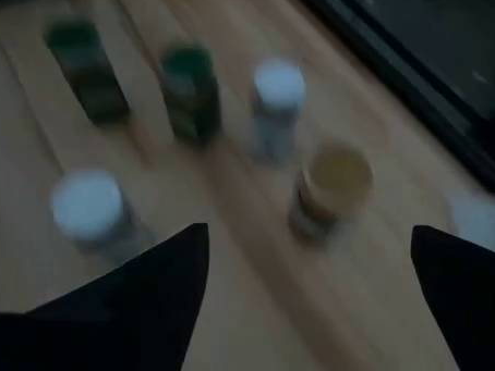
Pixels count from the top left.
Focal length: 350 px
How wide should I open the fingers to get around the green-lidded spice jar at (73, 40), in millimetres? Roughly 42 millimetres
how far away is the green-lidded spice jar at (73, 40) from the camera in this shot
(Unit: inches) Roughly 12.0 inches
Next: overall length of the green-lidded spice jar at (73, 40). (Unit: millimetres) Roughly 110 millimetres
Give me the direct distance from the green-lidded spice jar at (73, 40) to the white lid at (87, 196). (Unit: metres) Roughly 0.152 metres
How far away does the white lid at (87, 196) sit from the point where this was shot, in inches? Roughly 9.7 inches
